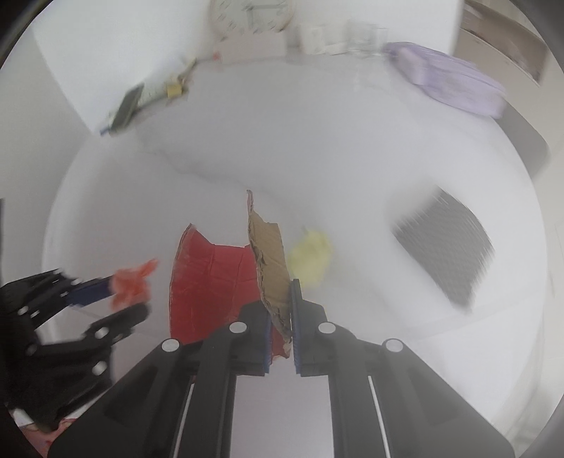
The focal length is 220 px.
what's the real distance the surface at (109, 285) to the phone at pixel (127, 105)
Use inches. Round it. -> 21 in.
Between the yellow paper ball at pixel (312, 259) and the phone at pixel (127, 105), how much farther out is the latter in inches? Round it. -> 8 in.
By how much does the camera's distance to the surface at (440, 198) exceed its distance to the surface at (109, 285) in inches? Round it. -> 3 in.
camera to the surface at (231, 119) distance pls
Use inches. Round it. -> 13 in.
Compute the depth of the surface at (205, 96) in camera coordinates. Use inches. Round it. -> 16 in.
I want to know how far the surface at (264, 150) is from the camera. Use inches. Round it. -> 11 in.
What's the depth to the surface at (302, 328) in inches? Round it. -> 3 in.
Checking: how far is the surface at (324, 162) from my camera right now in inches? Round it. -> 11 in.
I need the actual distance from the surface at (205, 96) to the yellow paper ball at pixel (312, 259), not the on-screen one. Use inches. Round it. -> 17 in.
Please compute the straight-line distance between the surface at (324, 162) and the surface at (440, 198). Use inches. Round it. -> 6 in.
